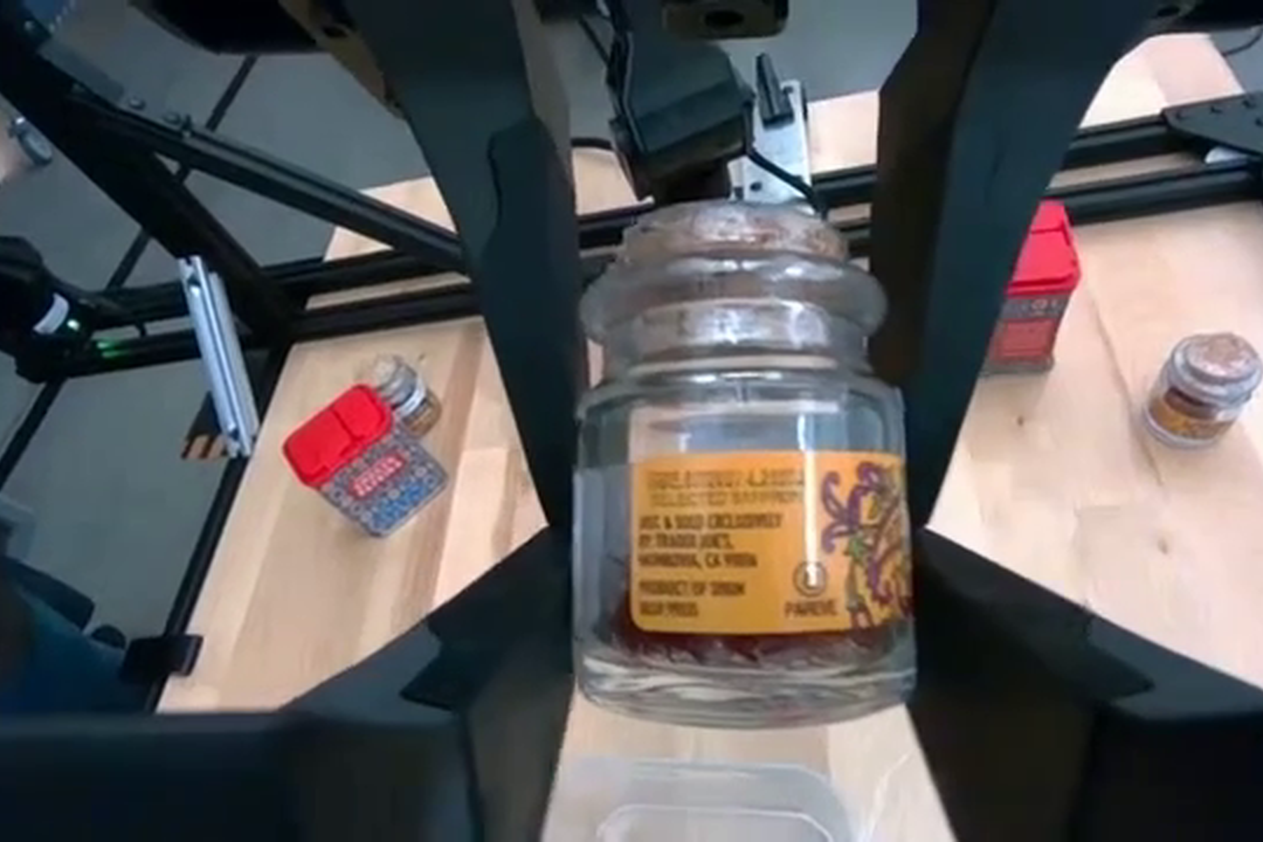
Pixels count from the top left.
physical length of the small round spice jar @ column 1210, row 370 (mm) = 66
